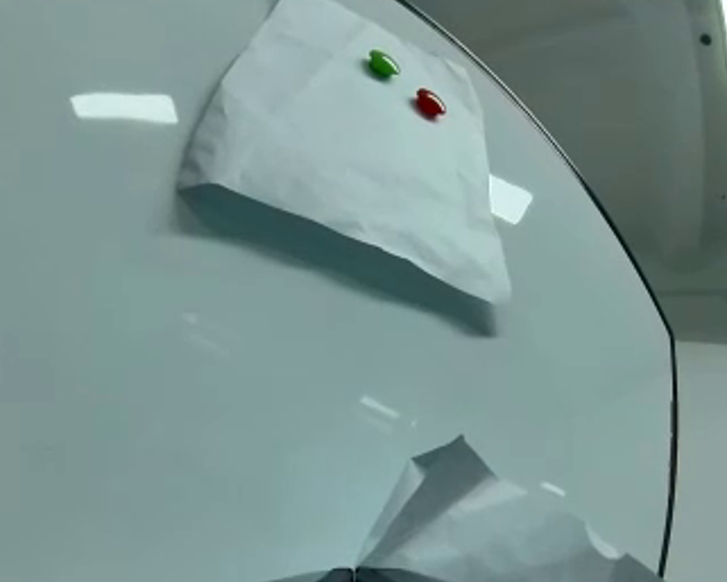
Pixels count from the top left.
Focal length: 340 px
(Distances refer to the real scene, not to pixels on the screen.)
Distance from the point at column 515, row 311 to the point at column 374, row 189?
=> Looks like 0.132 meters.
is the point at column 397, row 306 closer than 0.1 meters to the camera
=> No.
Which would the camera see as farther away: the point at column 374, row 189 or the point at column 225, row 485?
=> It's the point at column 374, row 189.
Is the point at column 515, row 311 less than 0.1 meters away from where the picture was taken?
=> No.
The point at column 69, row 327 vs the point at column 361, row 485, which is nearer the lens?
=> It looks like the point at column 69, row 327 is nearer.
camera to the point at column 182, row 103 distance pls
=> It's roughly 0.175 meters from the lens.
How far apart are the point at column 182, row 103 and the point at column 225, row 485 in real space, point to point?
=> approx 0.195 meters
